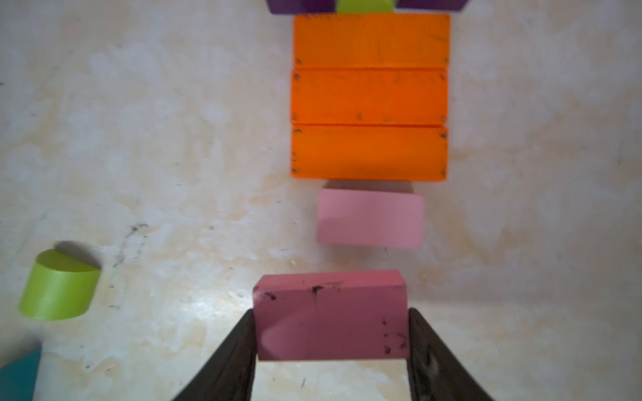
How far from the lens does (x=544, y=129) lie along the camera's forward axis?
5.60 inches

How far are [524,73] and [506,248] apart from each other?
105 millimetres

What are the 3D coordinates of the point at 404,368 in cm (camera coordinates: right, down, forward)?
(5.3, 10.1, 14.3)

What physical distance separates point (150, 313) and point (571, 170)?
0.930ft

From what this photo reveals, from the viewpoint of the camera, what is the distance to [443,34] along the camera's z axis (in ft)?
0.42

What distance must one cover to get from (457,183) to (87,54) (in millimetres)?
258

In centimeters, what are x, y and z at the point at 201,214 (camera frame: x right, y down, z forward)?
(-7.9, 1.0, 14.7)

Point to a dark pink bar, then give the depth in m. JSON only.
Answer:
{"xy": [329, 295], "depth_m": 0.088}

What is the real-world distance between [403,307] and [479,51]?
15.6 centimetres

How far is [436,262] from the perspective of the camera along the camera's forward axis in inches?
5.63

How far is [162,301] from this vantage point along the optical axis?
14.8 centimetres

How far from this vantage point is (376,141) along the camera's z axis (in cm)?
13.0

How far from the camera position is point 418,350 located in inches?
3.25

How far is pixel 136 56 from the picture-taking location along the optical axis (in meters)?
0.15

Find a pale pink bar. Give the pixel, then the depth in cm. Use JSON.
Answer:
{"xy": [370, 218], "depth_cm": 13.0}

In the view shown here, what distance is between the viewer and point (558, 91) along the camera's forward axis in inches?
5.60
